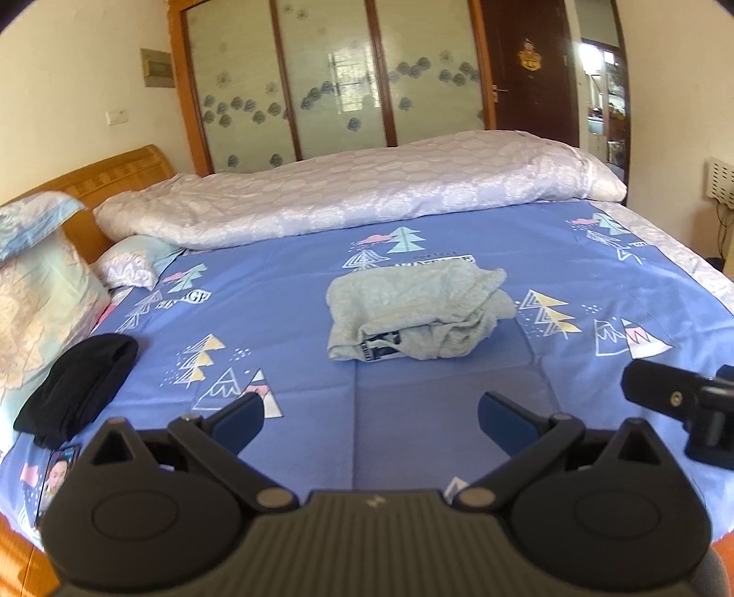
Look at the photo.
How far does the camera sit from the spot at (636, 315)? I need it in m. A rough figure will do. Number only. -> 0.45
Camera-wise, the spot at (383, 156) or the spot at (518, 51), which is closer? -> spot at (383, 156)
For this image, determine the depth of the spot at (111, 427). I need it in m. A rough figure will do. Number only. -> 0.07
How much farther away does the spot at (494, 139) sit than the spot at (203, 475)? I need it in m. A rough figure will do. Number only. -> 1.18
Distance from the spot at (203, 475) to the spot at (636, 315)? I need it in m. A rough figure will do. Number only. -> 0.61
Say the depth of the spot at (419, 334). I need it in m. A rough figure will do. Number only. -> 0.46
